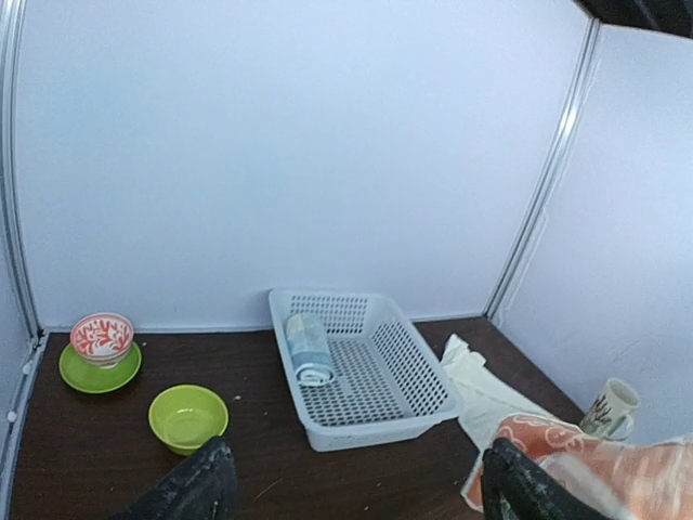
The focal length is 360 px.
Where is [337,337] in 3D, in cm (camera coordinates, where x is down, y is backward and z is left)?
(14.2, -76.4, 3.9)

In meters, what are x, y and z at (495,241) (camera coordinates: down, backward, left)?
(-0.080, -0.939, -0.380)

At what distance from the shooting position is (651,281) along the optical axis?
0.643m

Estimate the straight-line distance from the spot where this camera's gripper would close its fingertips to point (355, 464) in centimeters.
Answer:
47.5

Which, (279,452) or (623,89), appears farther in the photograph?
(623,89)

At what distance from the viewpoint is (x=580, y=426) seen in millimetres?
648

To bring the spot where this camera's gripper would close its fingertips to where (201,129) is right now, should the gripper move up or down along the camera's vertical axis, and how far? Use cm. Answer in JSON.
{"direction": "up", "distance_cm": 27.6}

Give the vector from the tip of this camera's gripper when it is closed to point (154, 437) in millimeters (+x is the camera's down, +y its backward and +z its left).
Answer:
(189, -345, 294)

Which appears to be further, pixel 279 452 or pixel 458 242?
pixel 458 242

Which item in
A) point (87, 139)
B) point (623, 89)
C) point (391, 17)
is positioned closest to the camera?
point (87, 139)

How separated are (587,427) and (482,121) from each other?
70.3cm

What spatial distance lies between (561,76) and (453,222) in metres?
0.497

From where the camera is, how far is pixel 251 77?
503 mm

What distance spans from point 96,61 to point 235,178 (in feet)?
1.005

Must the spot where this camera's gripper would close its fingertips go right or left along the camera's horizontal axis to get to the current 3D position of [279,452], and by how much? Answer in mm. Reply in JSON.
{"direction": "left", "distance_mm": 113}

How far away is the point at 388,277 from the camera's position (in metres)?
0.835

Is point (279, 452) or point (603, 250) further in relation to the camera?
point (603, 250)

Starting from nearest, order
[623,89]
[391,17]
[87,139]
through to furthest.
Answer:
[87,139] < [391,17] < [623,89]

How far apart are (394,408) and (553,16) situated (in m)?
0.950

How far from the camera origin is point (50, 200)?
449 millimetres

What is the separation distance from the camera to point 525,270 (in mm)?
988

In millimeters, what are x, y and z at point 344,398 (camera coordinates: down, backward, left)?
(224, -615, 19)

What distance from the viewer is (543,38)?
665 mm

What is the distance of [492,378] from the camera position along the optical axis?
748 mm

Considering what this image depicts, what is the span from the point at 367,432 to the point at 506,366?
1.704 ft

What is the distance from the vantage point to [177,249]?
0.597 meters

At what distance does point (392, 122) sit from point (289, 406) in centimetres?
53.9
